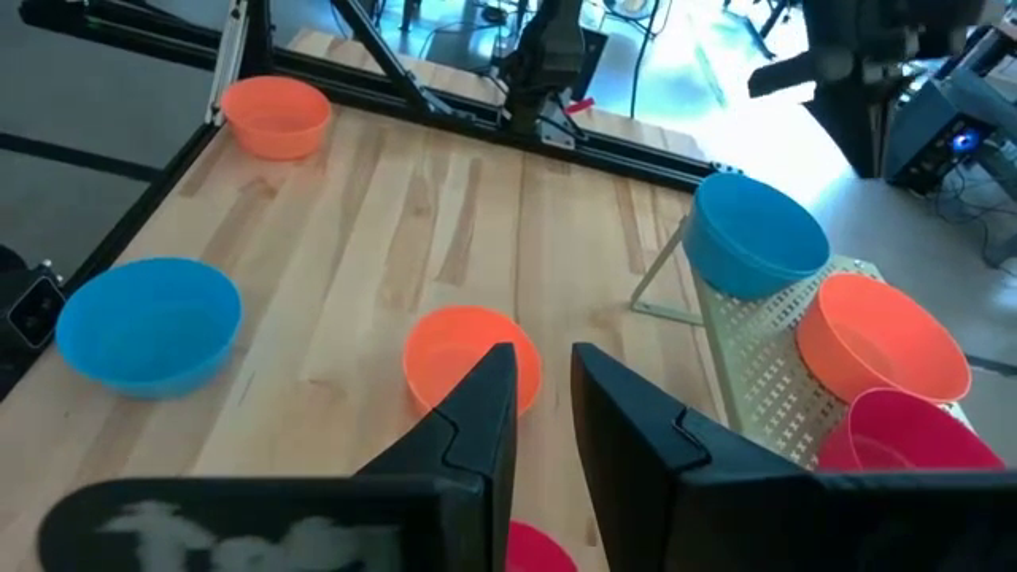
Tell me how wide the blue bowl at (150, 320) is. 4.8 inches.
